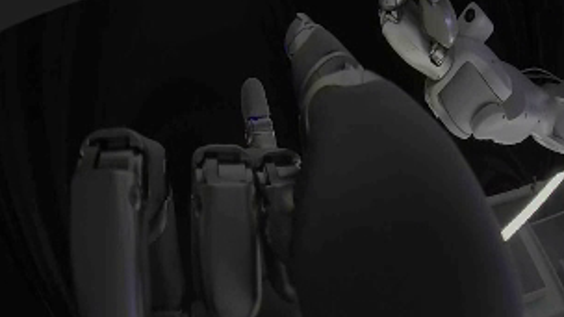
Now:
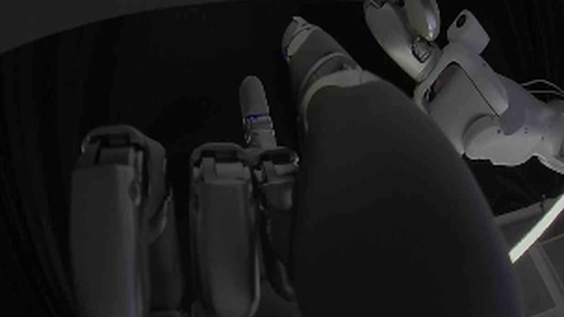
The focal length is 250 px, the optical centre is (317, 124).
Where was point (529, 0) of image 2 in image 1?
out of view
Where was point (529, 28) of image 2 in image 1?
[524, 10]
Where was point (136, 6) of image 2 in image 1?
out of view
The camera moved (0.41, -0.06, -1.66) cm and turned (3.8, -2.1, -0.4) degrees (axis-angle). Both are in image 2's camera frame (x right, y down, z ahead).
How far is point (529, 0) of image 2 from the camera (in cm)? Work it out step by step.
Match in image 1: out of view, so can't triangulate
Depth ≈ 94.5 cm
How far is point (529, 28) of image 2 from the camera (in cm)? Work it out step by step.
Match in image 1: (524, 10)
Lens distortion: too large to triangulate
Depth ≈ 97.0 cm
